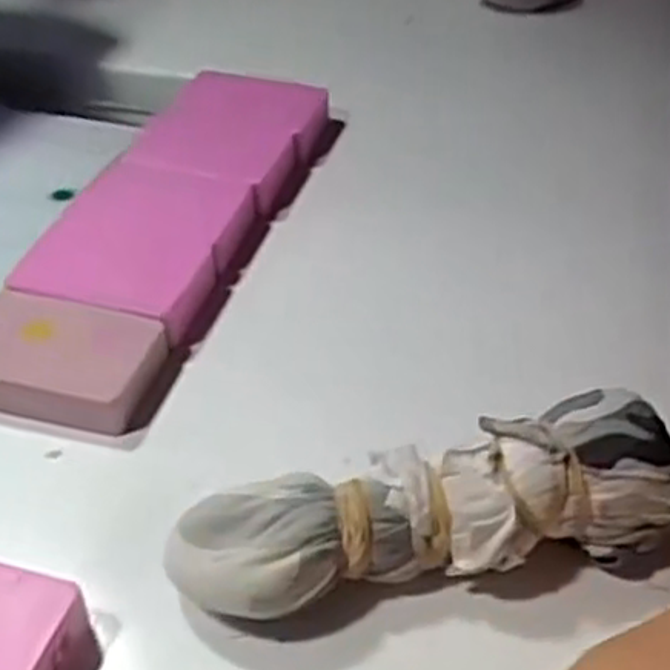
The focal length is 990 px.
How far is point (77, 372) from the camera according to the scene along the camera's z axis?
1.182 ft

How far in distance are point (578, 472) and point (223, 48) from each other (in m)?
0.532

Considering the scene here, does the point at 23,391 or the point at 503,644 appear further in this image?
the point at 23,391

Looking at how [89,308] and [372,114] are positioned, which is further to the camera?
[372,114]

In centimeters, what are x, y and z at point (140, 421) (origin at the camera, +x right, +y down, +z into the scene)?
(-6.9, 3.1, 35.7)

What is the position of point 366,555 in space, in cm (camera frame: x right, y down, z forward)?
(0.9, 6.4, 29.3)

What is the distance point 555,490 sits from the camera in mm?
289

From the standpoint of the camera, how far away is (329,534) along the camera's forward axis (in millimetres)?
290

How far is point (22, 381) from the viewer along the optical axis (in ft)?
1.171

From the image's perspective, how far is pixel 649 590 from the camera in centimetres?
30.8

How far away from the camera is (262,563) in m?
0.284

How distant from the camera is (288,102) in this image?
19.35 inches

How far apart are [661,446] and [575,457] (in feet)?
0.092

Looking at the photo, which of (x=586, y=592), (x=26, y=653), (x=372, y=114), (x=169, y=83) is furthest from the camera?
(x=372, y=114)

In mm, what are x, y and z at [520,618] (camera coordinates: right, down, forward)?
(56, 86, 303)

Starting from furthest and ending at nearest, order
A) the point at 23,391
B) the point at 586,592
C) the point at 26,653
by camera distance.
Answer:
the point at 23,391
the point at 586,592
the point at 26,653

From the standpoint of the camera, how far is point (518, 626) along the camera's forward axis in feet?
0.988

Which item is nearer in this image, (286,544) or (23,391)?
(286,544)

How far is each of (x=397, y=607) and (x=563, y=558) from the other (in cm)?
5.4

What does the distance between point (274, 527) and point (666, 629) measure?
111mm

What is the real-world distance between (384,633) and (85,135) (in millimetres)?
312

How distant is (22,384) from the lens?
0.356 meters

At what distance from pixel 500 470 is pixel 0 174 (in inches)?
11.67
